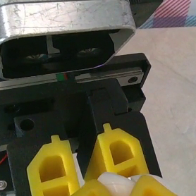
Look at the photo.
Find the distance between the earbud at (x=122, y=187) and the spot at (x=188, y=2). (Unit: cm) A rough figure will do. Around 66 cm.
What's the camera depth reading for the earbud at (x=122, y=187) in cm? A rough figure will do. Around 9 cm.
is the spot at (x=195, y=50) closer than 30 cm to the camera No.
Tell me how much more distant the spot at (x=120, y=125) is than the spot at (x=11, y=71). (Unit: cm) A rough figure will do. Around 3 cm.
